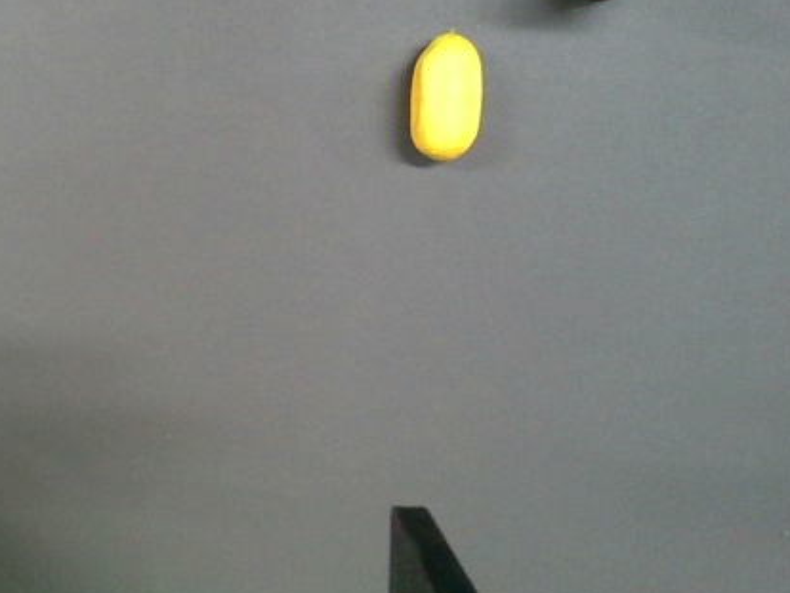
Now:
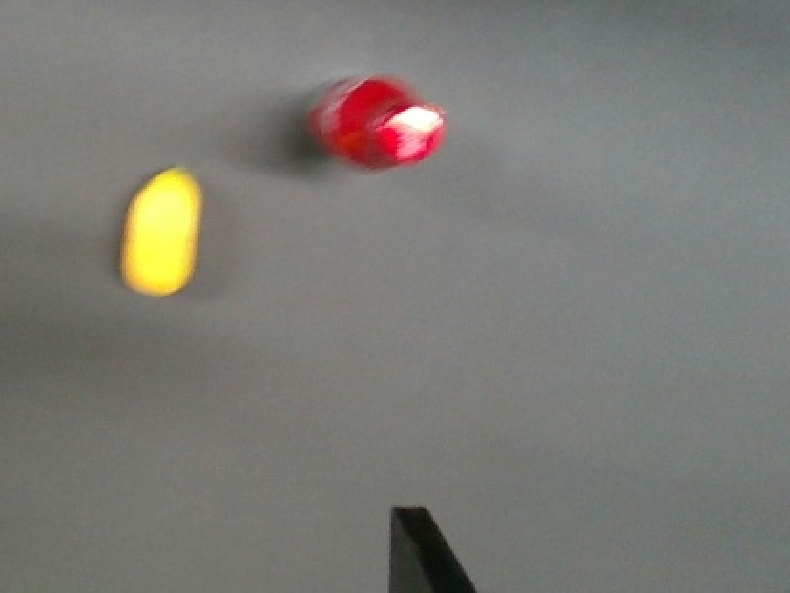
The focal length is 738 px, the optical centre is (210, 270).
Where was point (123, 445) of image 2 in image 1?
[418, 323]
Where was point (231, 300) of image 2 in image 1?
[511, 160]
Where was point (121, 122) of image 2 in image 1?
[386, 1]
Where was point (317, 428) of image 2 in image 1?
[610, 278]
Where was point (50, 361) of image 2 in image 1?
[341, 248]
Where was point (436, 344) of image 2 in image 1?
[720, 174]
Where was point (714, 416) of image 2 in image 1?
out of view
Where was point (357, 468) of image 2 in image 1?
[654, 315]
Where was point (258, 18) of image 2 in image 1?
out of view
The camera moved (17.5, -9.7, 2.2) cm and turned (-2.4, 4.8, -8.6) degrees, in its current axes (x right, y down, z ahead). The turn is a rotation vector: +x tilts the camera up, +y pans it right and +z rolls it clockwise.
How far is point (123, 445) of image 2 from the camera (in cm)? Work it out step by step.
Same point in image 1: (418, 323)
Lens distortion: small
With the camera's turn undone = (418, 323) rotated by (2.4, -4.8, 8.6) degrees = (345, 317)
Shift in x = 345 - 123 = 222 px
Pixels from centre = 345 - 210 = 135 px
Depth = (focal length * move right - pixels from centre * move ahead) / shift = (738 * 17.5 - 135 * 2.2) / 222 = (12915 - 297) / 222 = 12618 / 222 = 56.8 cm
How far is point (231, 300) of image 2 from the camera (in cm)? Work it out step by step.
Same point in image 1: (511, 160)
Lens distortion: small
With the camera's turn undone = (511, 160) rotated by (2.4, -4.8, 8.6) degrees = (458, 173)
Shift in x = 458 - 231 = 227 px
Pixels from centre = 458 - 210 = 248 px
Depth = (focal length * move right - pixels from centre * move ahead) / shift = (738 * 17.5 - 248 * 2.2) / 227 = (12915 - 545.6) / 227 = 12369.4 / 227 = 54.5 cm
